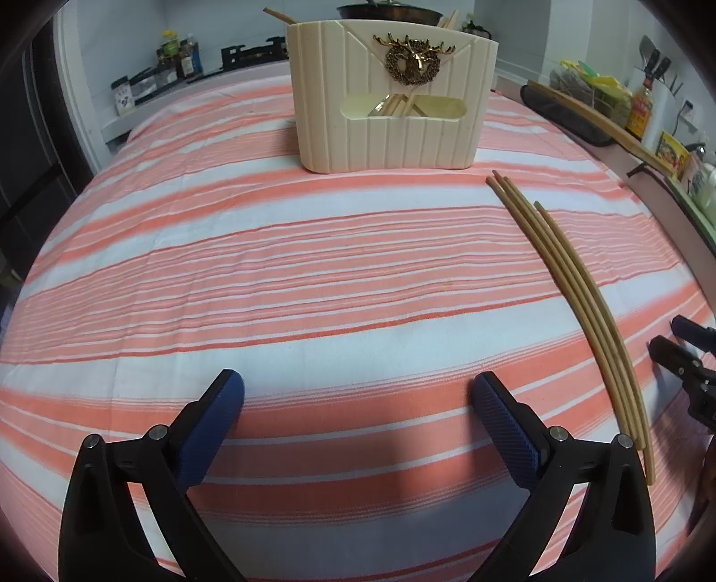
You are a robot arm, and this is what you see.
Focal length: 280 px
Prompt: Tell me which of point column 410, row 219 and point column 252, row 402 is more distant from the lens.
Response: point column 410, row 219

Prompt: Tell me which of point column 139, row 269 and point column 258, row 474 is more distant from the lens.
Response: point column 139, row 269

Prompt: Tell me which of point column 220, row 510 and point column 210, row 227 is more distant from the lens.
Response: point column 210, row 227

